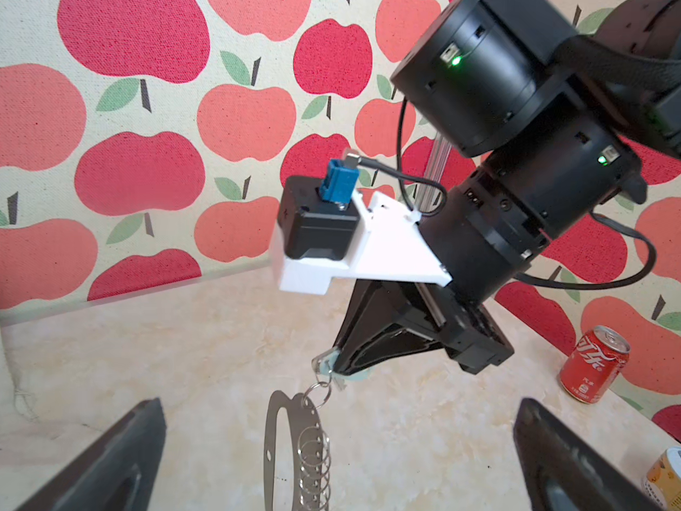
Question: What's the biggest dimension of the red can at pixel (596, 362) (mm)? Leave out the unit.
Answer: 125

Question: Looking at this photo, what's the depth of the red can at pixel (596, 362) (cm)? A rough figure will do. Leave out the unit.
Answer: 59

